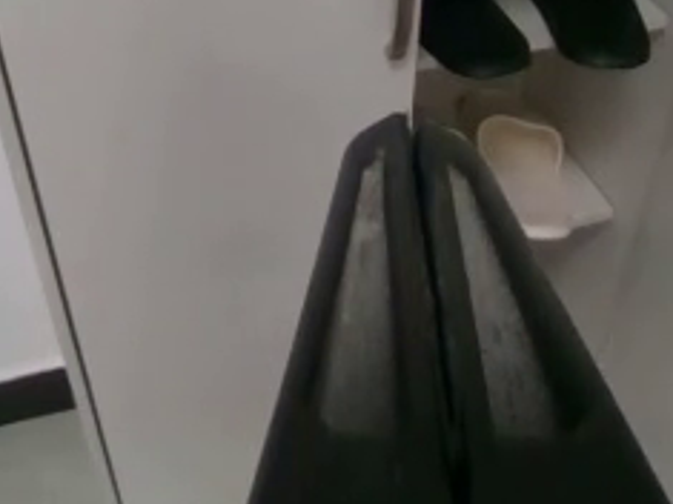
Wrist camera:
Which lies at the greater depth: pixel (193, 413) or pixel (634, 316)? Pixel (634, 316).
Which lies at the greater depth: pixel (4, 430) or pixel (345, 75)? Pixel (4, 430).
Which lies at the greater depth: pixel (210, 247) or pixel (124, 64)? Pixel (210, 247).
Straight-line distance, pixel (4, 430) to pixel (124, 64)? ~717 mm.
